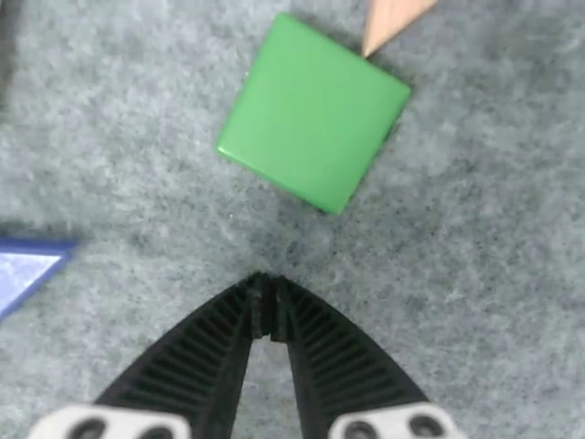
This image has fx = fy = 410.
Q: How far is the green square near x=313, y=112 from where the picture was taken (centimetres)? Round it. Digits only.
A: 10
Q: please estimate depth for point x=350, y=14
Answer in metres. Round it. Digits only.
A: 0.10
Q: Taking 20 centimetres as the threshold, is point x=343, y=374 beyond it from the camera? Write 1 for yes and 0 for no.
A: 0
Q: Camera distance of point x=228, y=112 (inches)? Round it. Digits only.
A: 4
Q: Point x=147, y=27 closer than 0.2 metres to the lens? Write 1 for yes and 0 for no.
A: 1
